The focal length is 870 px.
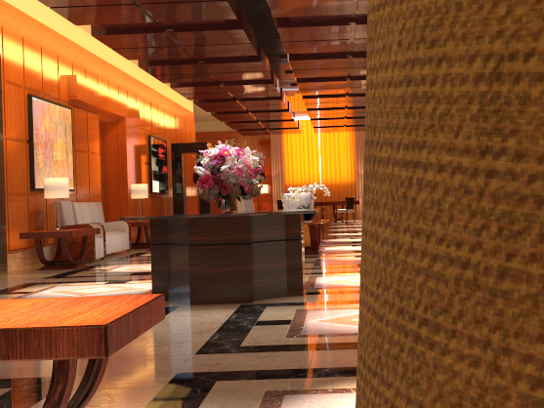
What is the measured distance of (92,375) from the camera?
2730 millimetres

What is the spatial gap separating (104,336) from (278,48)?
671 inches

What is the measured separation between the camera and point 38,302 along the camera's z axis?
9.28 ft

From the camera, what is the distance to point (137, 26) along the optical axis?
12346 millimetres

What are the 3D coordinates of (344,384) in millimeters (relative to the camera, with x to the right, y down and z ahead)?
(324, 806, 3877)

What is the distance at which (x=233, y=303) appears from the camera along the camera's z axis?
7166 mm

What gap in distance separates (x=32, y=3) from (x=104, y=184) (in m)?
5.36

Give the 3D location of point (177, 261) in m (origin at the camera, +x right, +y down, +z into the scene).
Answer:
(-0.81, 0.49, 7.49)

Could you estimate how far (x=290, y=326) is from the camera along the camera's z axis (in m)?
5.73

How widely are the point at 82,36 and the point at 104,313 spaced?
14.7m

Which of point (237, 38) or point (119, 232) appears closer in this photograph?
point (237, 38)

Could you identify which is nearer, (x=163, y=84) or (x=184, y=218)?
(x=184, y=218)

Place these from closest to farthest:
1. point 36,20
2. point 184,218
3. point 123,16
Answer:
point 184,218 → point 123,16 → point 36,20

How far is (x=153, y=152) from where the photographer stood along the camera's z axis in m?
21.8

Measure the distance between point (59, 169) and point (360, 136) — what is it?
21.3 meters

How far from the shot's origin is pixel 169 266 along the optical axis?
7581 millimetres

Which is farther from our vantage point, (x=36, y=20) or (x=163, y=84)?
(x=163, y=84)

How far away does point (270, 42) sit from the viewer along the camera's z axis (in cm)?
1809

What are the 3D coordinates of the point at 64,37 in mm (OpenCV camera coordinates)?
(-3589, -2896, 15215)

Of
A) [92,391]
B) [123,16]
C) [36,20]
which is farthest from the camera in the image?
[36,20]

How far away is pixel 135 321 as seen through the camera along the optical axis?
8.21ft

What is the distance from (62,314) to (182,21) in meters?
10.1

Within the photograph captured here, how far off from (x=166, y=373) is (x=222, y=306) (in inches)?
105
